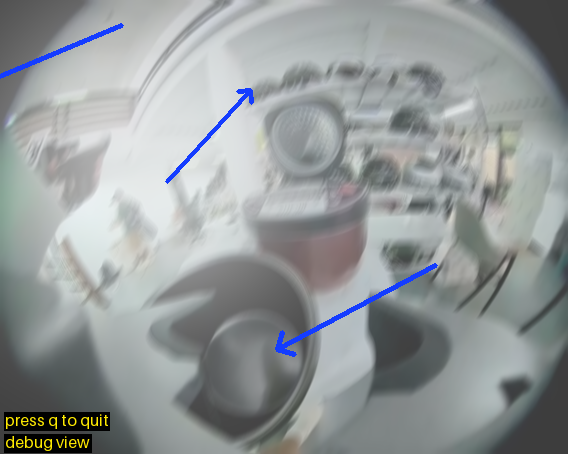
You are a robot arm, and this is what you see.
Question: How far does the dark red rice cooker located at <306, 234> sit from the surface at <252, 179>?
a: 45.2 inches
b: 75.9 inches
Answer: a

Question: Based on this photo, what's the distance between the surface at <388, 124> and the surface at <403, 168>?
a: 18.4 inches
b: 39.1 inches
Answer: a

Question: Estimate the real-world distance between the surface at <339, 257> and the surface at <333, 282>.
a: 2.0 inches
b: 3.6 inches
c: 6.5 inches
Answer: a

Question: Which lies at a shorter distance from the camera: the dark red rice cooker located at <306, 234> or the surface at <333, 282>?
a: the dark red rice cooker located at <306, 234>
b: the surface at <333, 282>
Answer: a

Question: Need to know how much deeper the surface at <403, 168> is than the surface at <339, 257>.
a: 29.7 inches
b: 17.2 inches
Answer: a

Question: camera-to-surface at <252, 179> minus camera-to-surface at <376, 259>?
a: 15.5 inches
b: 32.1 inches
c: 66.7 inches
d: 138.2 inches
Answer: b

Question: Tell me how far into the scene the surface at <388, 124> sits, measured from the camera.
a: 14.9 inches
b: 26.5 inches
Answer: b

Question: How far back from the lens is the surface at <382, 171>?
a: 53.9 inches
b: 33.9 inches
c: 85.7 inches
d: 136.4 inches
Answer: b

